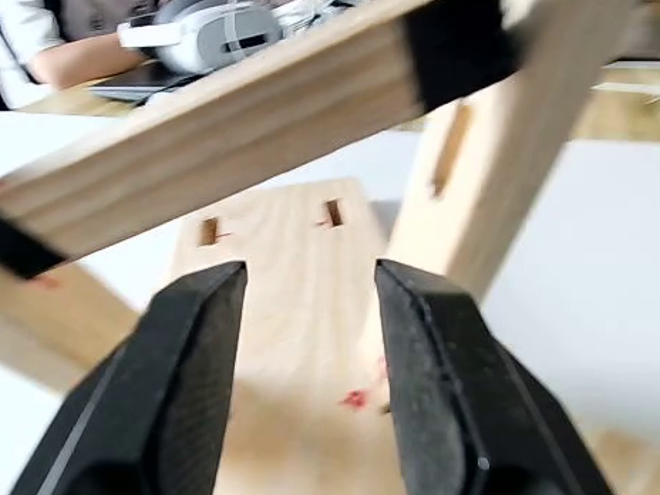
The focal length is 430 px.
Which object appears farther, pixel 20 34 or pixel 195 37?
pixel 20 34

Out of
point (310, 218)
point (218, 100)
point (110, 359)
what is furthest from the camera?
point (310, 218)

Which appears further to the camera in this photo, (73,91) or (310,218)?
(73,91)

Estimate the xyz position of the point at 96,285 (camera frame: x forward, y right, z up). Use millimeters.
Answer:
(138, -77, -12)

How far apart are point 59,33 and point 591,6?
1.106m

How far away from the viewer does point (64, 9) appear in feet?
2.940

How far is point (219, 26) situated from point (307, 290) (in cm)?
49.9

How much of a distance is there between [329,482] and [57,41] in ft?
3.197

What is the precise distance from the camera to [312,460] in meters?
0.160

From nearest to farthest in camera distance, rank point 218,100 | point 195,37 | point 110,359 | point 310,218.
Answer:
1. point 110,359
2. point 218,100
3. point 310,218
4. point 195,37

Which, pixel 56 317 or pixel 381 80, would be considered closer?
pixel 381 80

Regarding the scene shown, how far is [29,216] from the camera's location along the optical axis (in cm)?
9.9

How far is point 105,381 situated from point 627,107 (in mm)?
553

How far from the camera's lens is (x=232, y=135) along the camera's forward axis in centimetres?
9.2

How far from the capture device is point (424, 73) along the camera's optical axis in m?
0.089

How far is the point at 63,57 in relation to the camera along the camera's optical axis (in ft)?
2.597

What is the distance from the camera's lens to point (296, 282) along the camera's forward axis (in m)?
0.238

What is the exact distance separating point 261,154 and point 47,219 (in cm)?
5.4

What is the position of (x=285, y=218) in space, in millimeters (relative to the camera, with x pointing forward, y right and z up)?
(288, -30, 20)

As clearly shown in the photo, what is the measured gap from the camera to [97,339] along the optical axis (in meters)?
0.131

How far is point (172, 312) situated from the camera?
0.070 m

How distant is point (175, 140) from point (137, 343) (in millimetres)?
47

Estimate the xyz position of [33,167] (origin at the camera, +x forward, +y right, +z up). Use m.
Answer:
(0.098, -0.069, 0.019)
